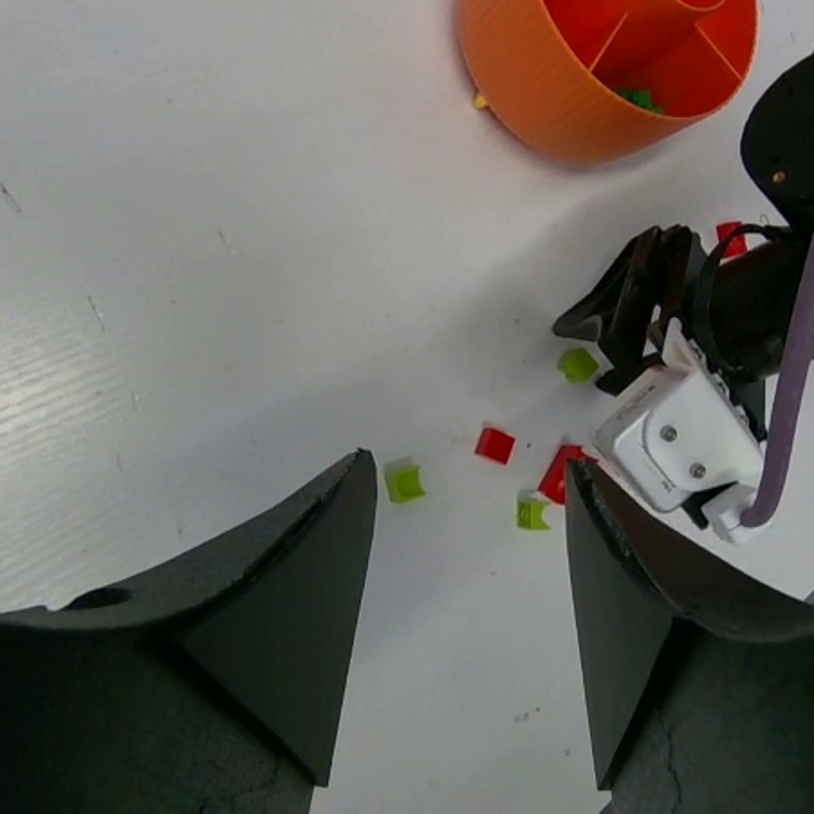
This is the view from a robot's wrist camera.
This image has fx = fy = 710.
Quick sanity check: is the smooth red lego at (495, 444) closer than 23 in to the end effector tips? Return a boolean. True
